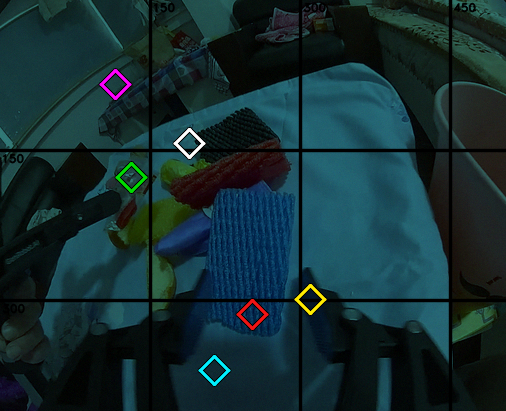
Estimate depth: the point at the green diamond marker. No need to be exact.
Around 16 centimetres.
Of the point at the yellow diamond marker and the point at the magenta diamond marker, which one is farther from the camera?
I think the point at the magenta diamond marker.
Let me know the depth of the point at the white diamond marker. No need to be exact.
I'd estimate 30 centimetres.
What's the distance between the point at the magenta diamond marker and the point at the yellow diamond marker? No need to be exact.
About 249 centimetres apart.
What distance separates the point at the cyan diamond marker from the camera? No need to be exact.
Roughly 11 centimetres.
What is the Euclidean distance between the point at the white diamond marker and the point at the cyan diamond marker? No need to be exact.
approx 28 centimetres
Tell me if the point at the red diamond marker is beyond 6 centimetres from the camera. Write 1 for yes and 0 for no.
1
